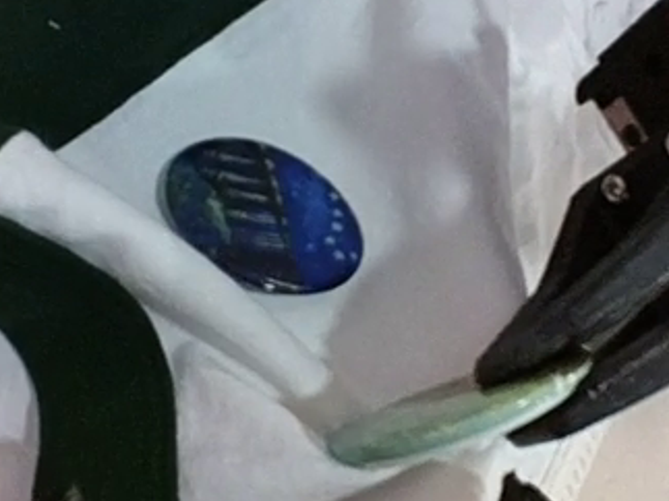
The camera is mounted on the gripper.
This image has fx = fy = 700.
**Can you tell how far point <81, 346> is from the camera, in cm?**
14.2 cm

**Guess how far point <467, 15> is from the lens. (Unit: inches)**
10.1 in

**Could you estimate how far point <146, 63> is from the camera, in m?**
0.172 m

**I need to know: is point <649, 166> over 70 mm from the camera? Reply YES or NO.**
YES

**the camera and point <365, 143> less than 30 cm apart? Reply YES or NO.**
YES

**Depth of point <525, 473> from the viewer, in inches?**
13.6 in

